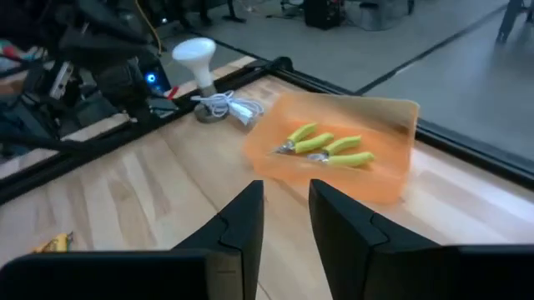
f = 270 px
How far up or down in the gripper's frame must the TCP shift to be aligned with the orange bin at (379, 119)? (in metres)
0.073 down
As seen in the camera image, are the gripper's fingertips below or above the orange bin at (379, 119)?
below
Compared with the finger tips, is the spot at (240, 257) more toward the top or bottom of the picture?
bottom
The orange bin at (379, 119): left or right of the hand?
right
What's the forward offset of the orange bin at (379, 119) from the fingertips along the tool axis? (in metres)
0.390
